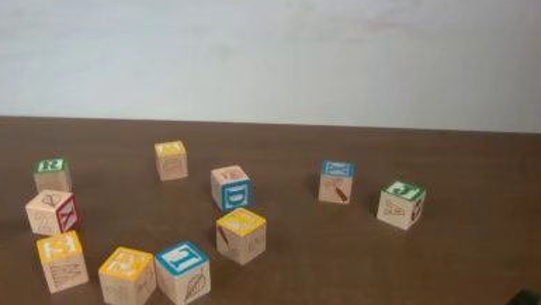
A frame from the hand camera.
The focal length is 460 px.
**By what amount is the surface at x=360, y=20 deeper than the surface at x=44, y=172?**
roughly 0.140 meters

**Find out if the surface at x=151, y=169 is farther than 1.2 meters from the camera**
no

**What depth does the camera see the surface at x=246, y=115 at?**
roughly 0.641 meters

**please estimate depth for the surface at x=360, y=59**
roughly 0.603 meters

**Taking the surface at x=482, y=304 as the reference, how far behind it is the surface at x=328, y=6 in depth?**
roughly 0.228 meters

